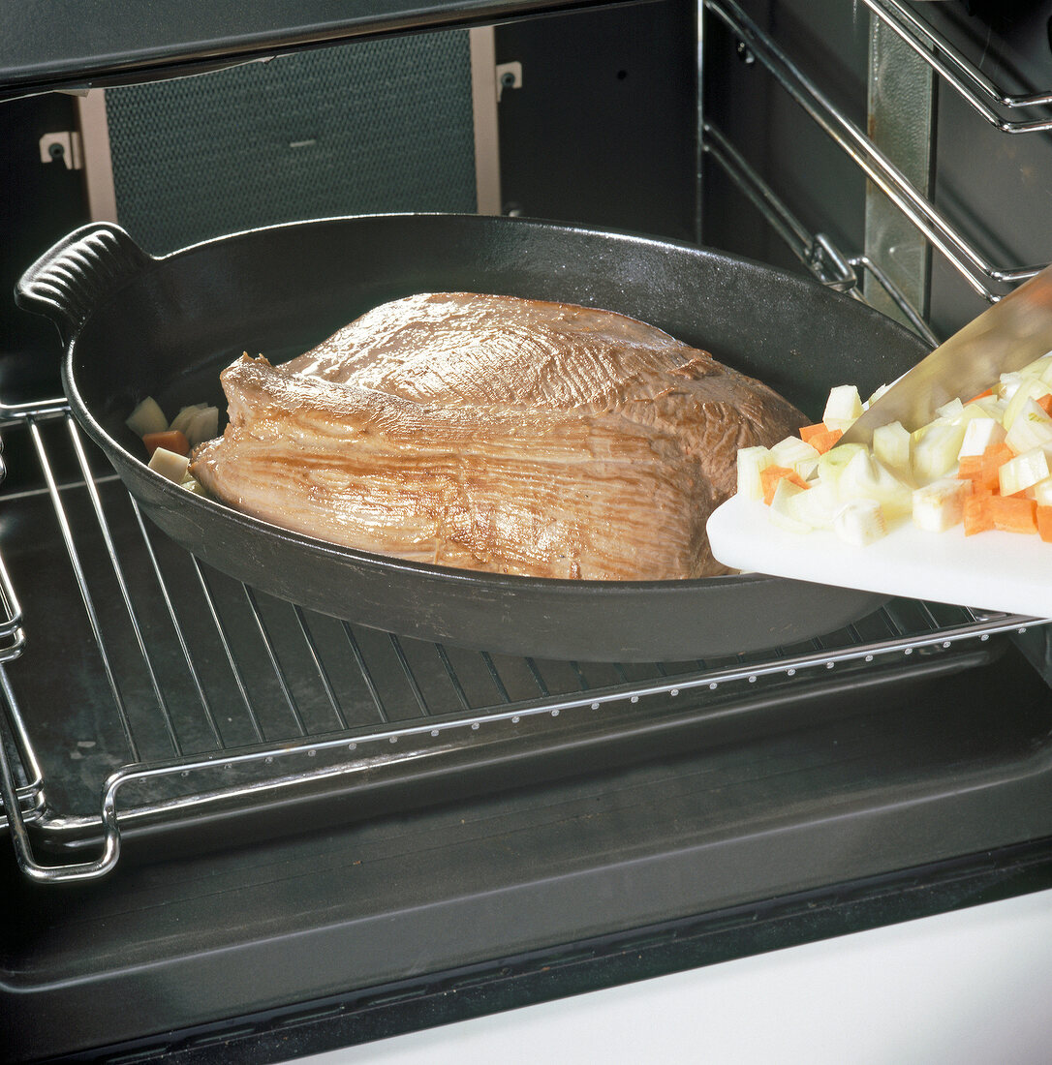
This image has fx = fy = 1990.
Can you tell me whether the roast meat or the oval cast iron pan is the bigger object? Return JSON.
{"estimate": "oval cast iron pan"}
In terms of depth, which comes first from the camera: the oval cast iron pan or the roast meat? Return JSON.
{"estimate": "roast meat"}
